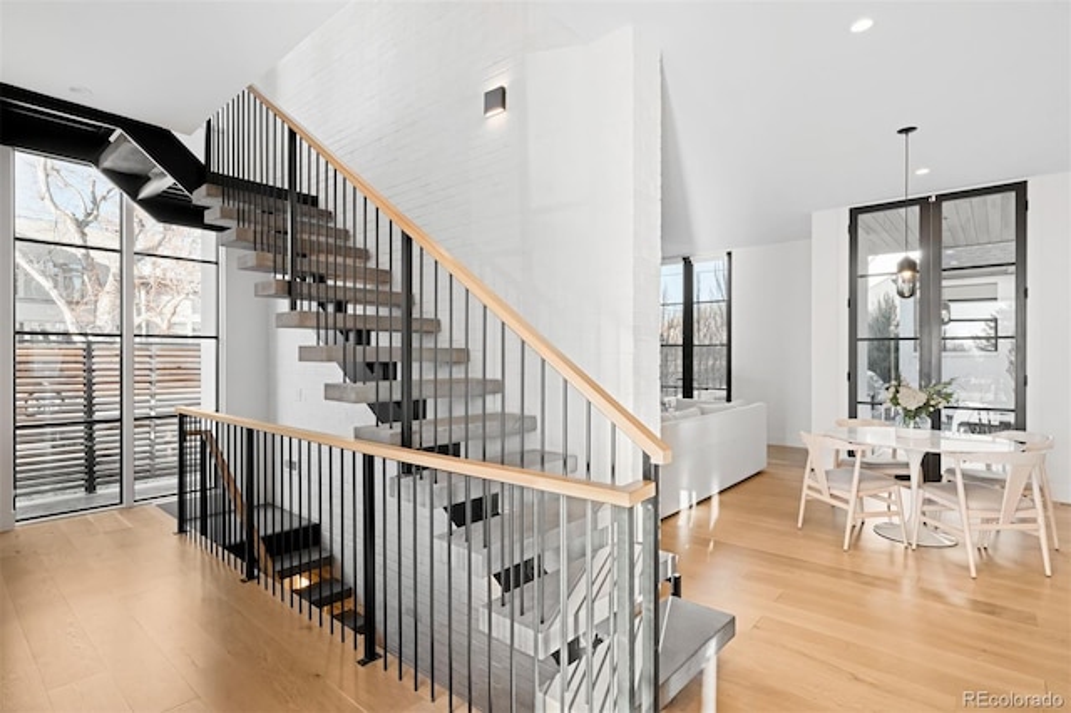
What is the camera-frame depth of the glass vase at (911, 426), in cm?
444.5
